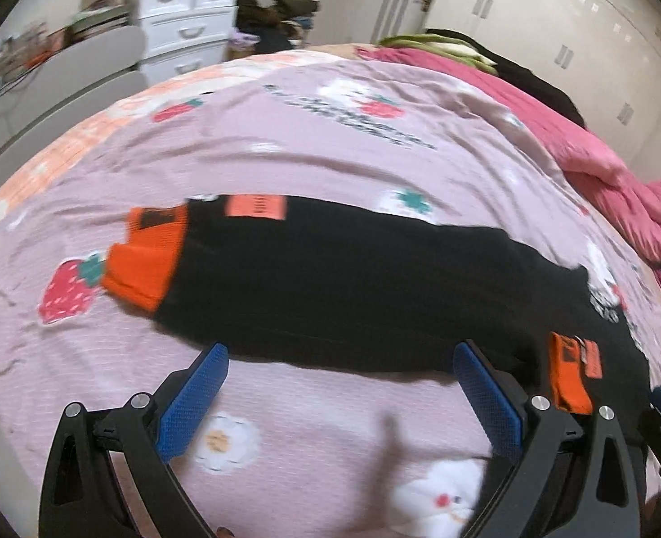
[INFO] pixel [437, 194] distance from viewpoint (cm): 29
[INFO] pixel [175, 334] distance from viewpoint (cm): 14
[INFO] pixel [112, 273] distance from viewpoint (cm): 14
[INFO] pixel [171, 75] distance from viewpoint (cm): 90
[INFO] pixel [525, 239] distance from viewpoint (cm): 29
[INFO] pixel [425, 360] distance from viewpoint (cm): 16
